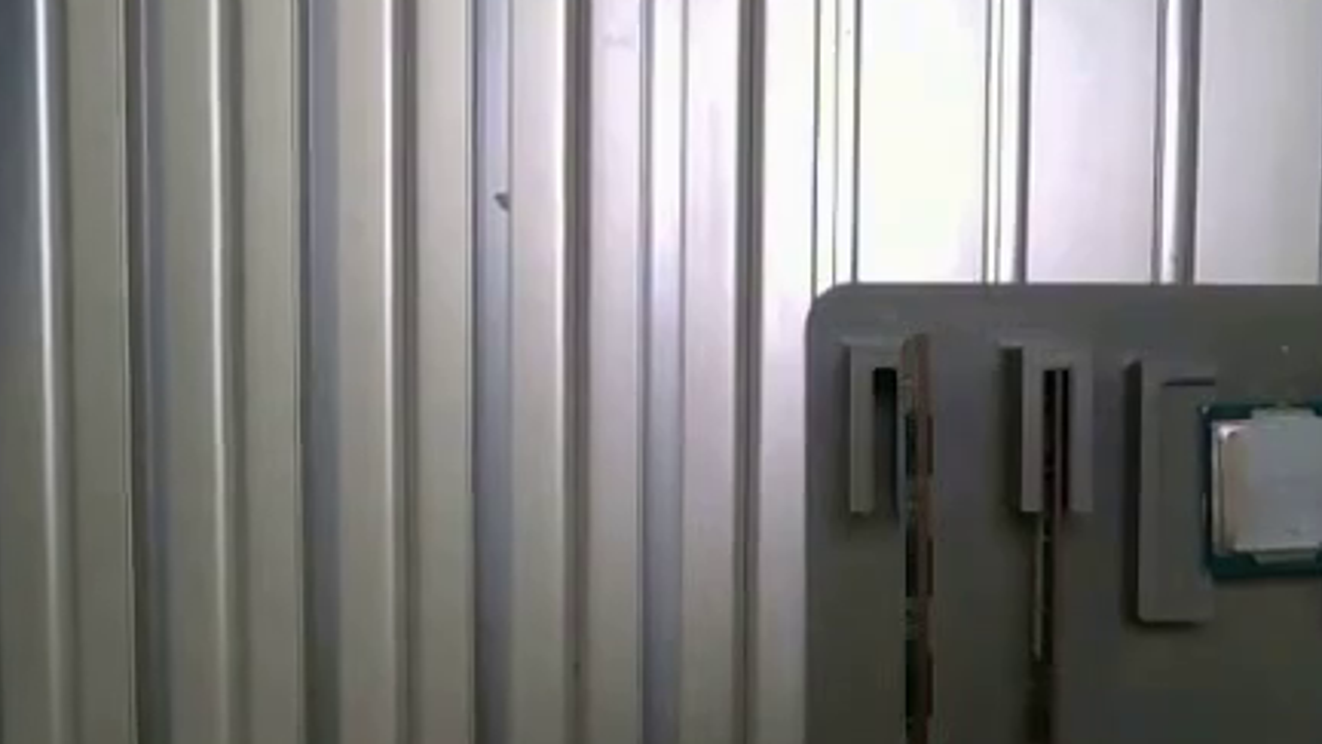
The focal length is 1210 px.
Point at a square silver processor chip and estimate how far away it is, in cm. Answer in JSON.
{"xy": [1286, 497], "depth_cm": 26.4}
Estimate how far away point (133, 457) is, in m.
0.279
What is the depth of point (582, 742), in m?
0.284
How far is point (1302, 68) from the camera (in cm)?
27.6
